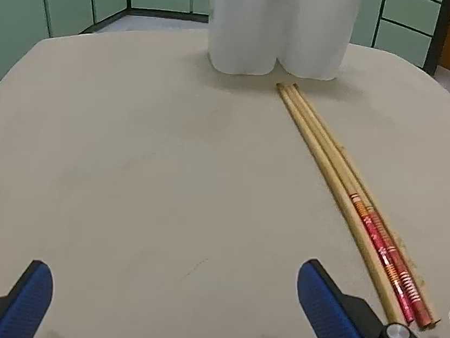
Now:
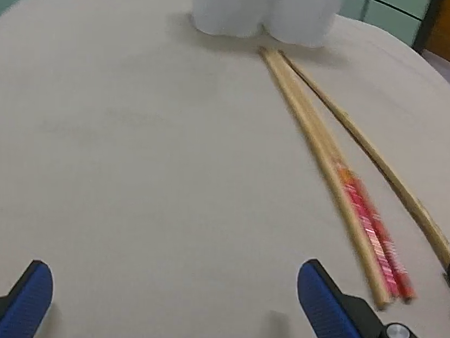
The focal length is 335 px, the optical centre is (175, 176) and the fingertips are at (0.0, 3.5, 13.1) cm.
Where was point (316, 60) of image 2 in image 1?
[332, 93]
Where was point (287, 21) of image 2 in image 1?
[301, 56]
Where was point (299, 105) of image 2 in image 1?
[316, 141]
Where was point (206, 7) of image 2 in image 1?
[222, 47]
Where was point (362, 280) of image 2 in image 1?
[374, 301]
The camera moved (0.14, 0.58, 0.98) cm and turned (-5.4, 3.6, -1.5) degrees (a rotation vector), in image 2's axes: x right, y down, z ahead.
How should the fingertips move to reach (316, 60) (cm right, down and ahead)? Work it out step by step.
Match in image 1: (332, 93)
Lens distortion: too large to triangulate
Depth by eye: about 28.3 cm
Right of the camera: about 13.4 cm
Down from the camera: about -11.0 cm
Offset = (right, down, depth) - fingertips = (13.4, -11.0, 28.3) - (0.0, 3.5, 13.1) = (13.4, -14.5, 15.2) cm
Between the fingers? no
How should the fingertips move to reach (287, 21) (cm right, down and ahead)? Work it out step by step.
Match in image 1: (301, 56)
Lens distortion: too large to triangulate
Depth by eye: about 28.7 cm
Right of the camera: about 10.9 cm
Down from the camera: about -15.1 cm
Offset = (right, down, depth) - fingertips = (10.9, -15.1, 28.7) - (0.0, 3.5, 13.1) = (10.9, -18.6, 15.6) cm
Between the fingers? no
